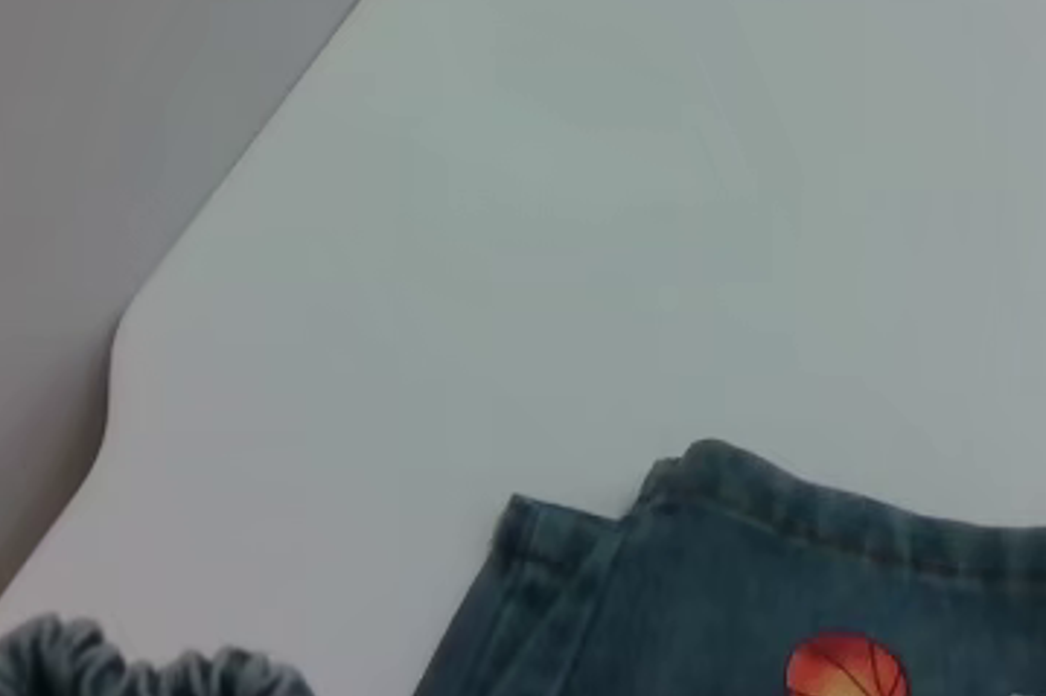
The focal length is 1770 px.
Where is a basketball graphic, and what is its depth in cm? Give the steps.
Pixel: (849, 679)
Edges: (788, 685), (907, 685)
Size in the image = 907 - 788 = 119 px
True size ≈ 2.8 cm
Depth = focal length × true size / size in the image = 1770 × 2.8 / 119 = 41.6 cm
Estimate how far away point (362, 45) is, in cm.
60.6
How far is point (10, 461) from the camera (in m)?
0.499
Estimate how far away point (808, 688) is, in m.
0.430
